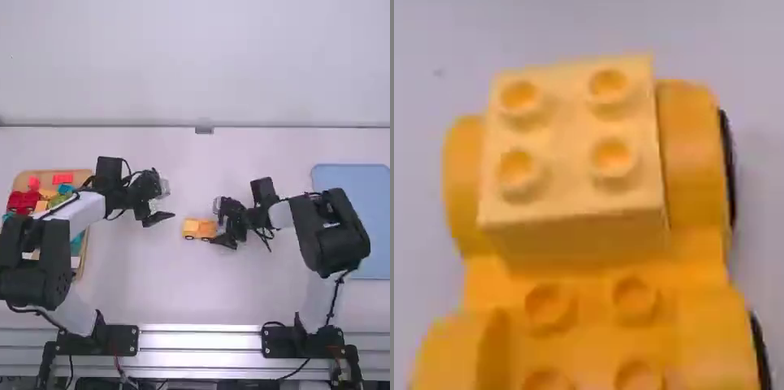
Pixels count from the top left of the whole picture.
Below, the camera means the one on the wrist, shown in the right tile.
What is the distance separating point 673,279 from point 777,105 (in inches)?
2.75

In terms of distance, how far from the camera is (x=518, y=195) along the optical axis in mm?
104

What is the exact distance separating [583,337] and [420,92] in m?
0.107

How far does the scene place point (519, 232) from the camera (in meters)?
0.105

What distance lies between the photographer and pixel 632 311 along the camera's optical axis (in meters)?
0.104

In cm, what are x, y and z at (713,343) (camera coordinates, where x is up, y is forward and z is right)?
(-2.4, 9.2, 2.0)

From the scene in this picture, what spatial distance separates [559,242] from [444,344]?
0.086 feet

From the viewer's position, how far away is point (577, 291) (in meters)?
0.112

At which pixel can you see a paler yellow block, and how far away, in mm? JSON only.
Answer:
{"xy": [573, 165], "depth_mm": 107}

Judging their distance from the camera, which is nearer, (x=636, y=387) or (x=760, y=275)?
(x=636, y=387)

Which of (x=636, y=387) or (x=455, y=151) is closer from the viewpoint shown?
(x=636, y=387)

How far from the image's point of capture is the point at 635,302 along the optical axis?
0.354 feet

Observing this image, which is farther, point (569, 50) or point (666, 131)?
point (569, 50)

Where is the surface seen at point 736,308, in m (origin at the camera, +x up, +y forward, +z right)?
(-0.019, 0.097, 0.024)

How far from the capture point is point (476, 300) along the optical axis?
0.381ft

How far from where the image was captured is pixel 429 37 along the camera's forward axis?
19.8cm

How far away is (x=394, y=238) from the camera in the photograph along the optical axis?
0.511 ft
